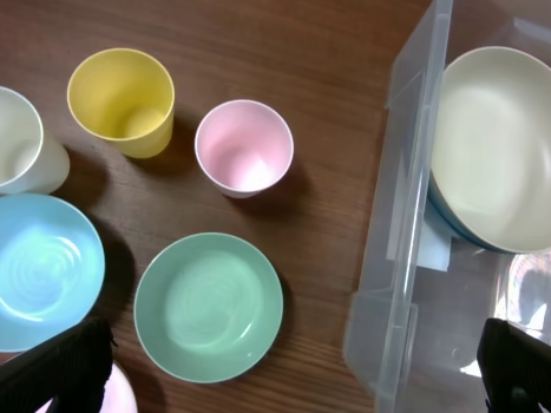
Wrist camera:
<question>Drawing a vertical divider line midway between the pink cup at (243, 137) and the yellow cup at (120, 90), which side of it is the pink cup at (243, 137) on, left or right?</question>
<answer>Right.</answer>
<question>To crop the yellow cup at (120, 90) out of this picture while leaving the pink cup at (243, 137) in, which edge, left or right, should the crop come from?</question>
<answer>Left.</answer>
